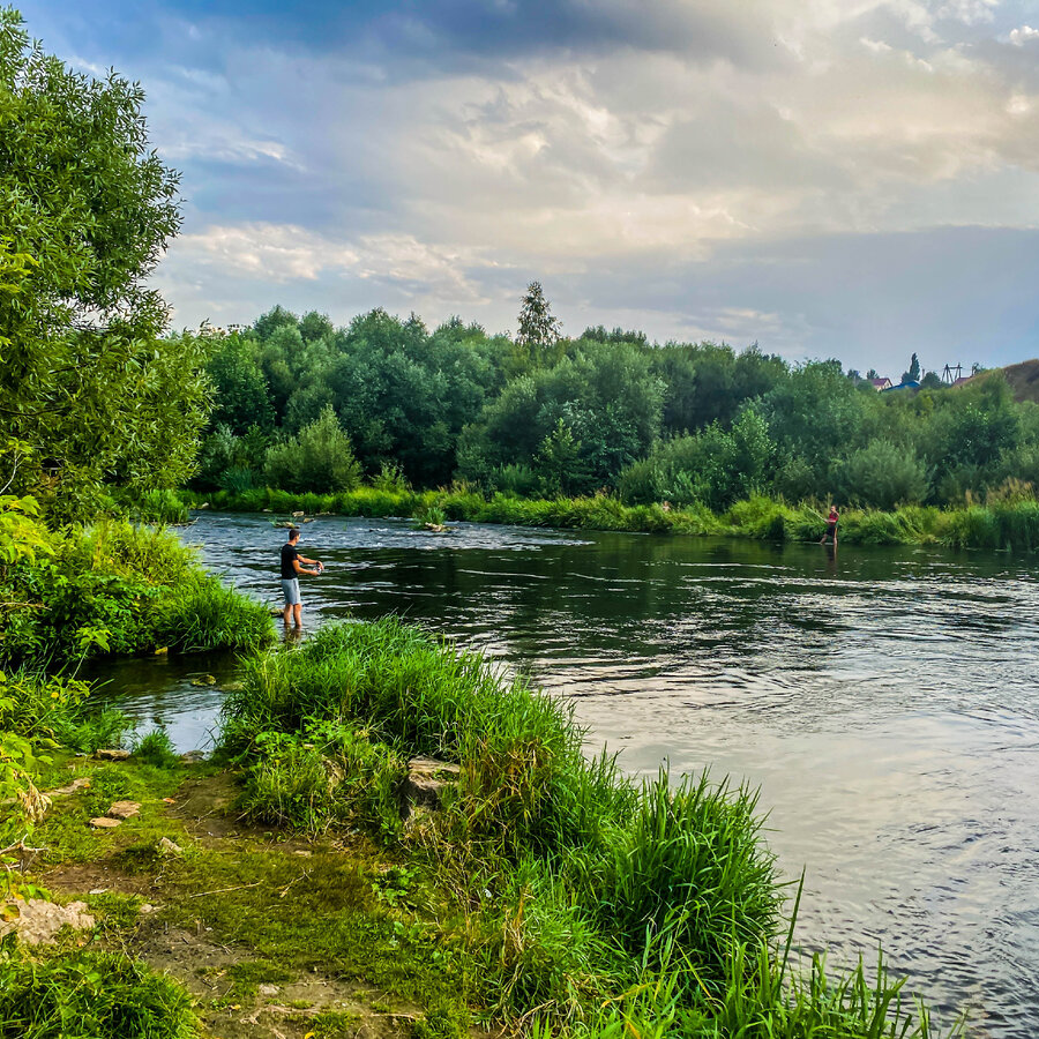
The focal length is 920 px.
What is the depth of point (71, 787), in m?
6.863
